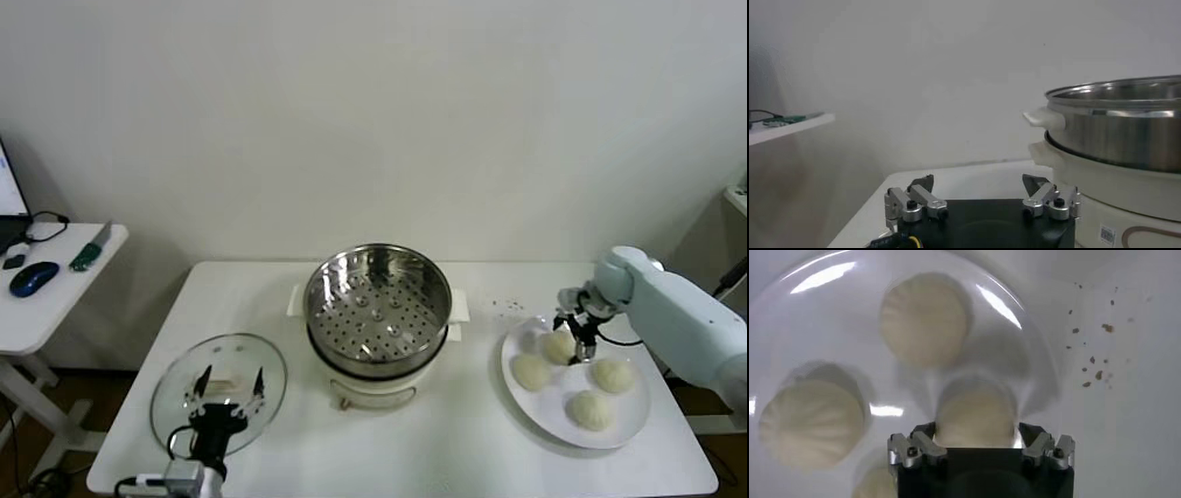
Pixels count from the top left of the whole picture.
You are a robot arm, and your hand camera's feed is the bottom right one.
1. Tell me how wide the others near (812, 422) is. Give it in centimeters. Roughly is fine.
Maybe 9 cm.
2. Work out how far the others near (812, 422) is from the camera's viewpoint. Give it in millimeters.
213 mm or so.
